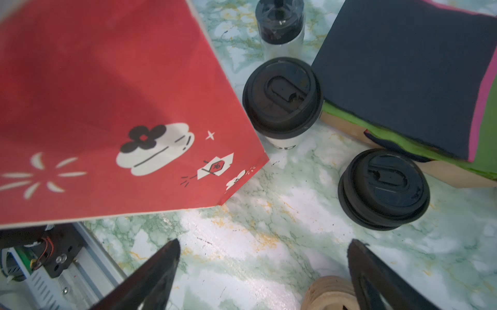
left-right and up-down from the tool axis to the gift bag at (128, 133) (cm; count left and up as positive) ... [6, 6]
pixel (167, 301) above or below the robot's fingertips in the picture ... below
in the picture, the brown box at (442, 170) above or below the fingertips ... above
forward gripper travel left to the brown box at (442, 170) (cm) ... 12
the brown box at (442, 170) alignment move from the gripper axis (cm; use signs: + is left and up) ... [-22, -3]
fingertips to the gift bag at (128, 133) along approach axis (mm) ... 13
